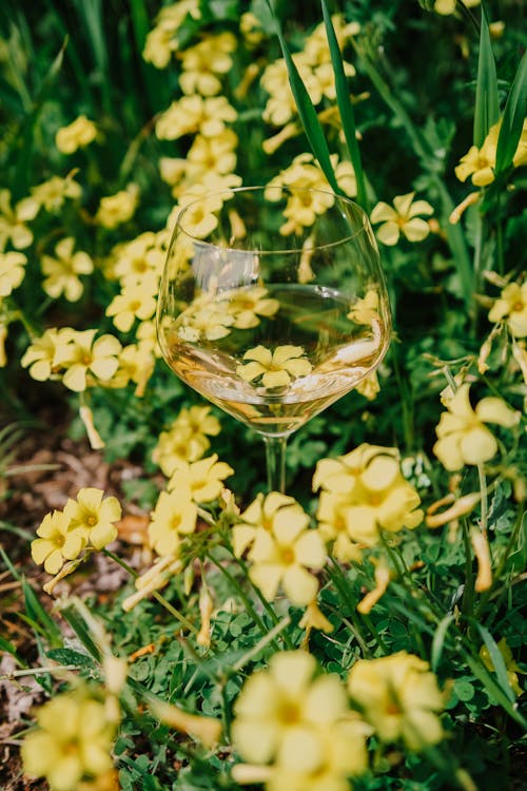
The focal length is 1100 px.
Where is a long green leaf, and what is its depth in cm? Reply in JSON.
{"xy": [485, 87], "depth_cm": 53.9}
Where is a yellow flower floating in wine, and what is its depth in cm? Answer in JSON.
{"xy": [274, 365], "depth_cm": 50.7}
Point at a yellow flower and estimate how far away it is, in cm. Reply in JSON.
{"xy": [298, 721], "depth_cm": 35.0}
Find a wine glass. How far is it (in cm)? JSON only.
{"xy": [273, 307], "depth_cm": 54.2}
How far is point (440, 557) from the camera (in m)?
0.510
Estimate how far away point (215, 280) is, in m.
0.499
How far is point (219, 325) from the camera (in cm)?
52.5
